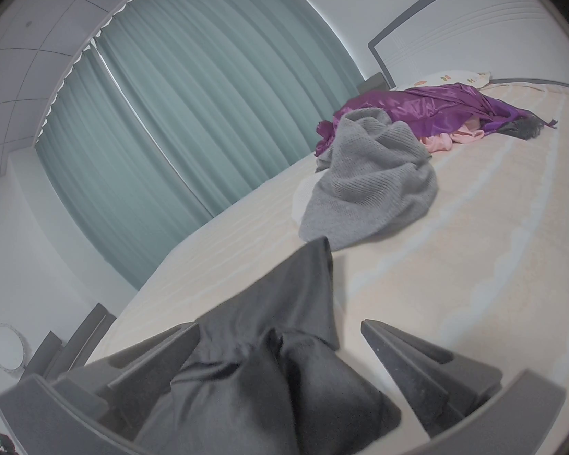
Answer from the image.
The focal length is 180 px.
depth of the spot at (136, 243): 1.54 m
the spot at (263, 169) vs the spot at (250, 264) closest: The spot at (250, 264)
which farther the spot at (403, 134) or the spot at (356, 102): The spot at (356, 102)
